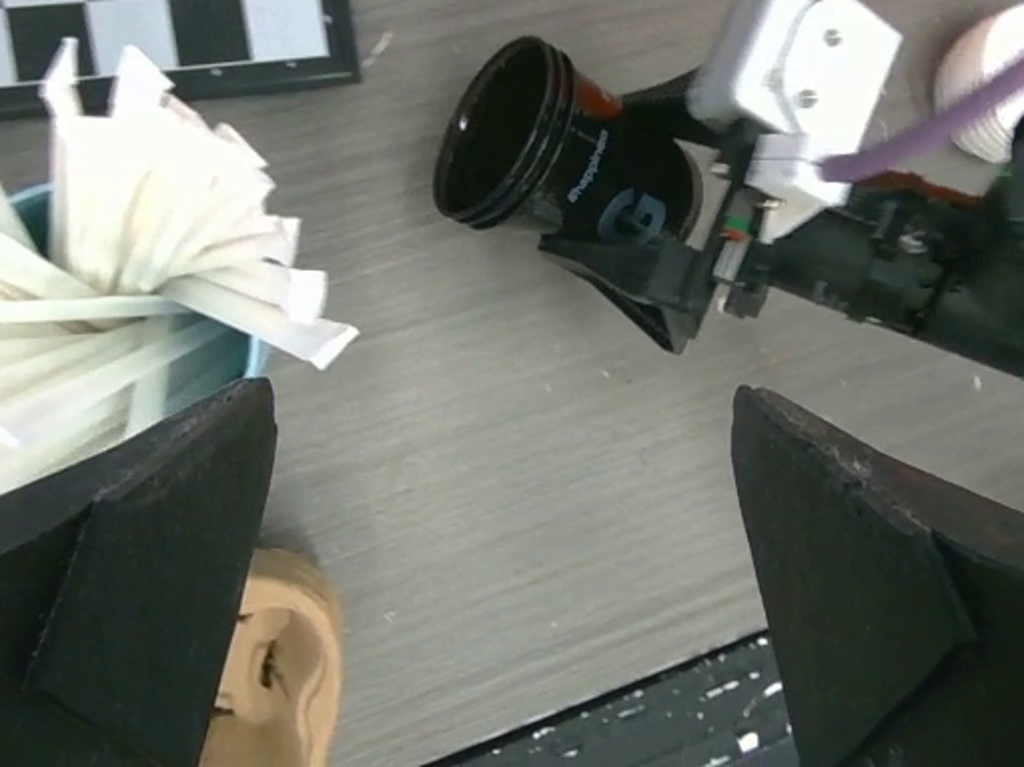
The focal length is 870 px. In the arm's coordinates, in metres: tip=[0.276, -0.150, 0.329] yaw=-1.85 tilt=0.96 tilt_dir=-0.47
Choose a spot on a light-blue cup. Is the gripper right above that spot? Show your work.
Light-blue cup: pixel (199, 367)
Where the gripper would land: (354, 363)
Error right in the picture ≈ -0.069 m
Error up in the picture ≈ 0.000 m
Picture right, in the arm's axes = (cos(yaw), sin(yaw)) = (cos(-1.85), sin(-1.85)) = (-0.276, -0.961)
Picture up, in the arm's axes = (-sin(yaw), cos(yaw)) = (0.961, -0.276)
Move = error right * picture right + error up * picture up = -0.069 * (-0.276, -0.961) + 0.000 * (0.961, -0.276) = (0.019, 0.066) m
Target = tip + move = (0.276, -0.150) + (0.019, 0.066) = (0.295, -0.084) m
Length of the move = sqrt(0.019^2 + 0.066^2) = 0.069 m
Lined up (within 0.02 m)? 0.069 >= 0.02, so no
